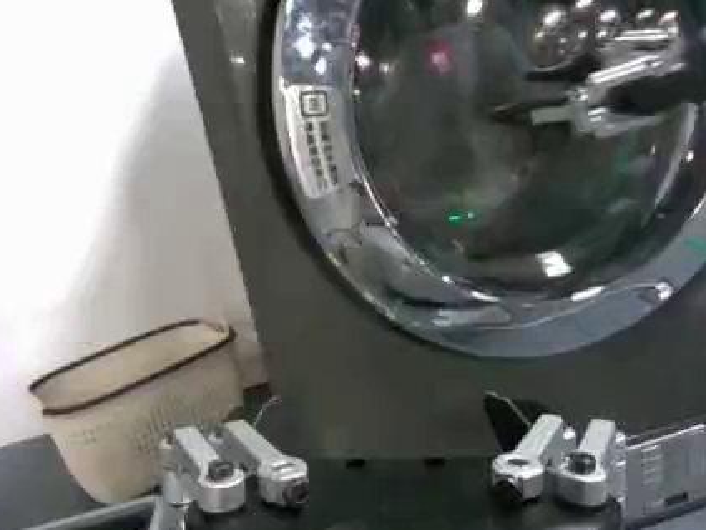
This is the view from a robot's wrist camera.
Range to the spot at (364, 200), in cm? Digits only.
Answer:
53.5
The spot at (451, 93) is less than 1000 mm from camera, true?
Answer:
yes
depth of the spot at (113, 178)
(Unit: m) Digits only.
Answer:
1.377
